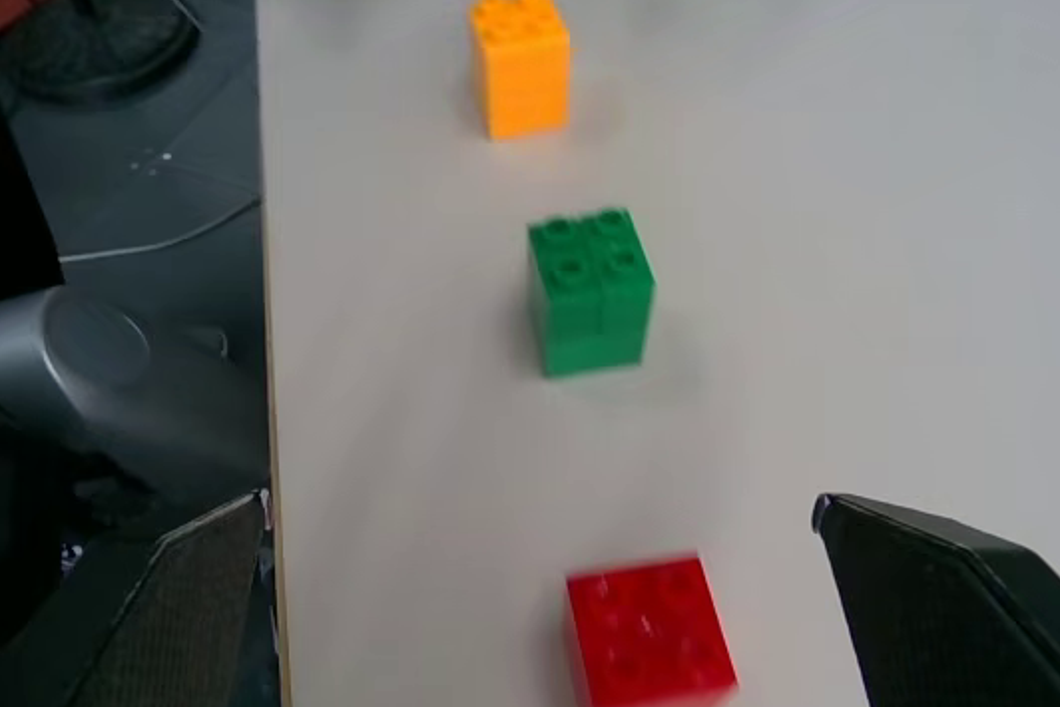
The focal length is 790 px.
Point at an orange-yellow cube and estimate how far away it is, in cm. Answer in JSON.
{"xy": [521, 34], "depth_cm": 27.6}
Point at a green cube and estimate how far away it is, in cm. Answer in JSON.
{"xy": [592, 273], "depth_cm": 21.6}
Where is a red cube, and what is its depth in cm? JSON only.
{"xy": [650, 660], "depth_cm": 16.5}
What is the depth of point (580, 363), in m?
0.239
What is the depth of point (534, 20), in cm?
27.6
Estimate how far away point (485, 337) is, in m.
0.255
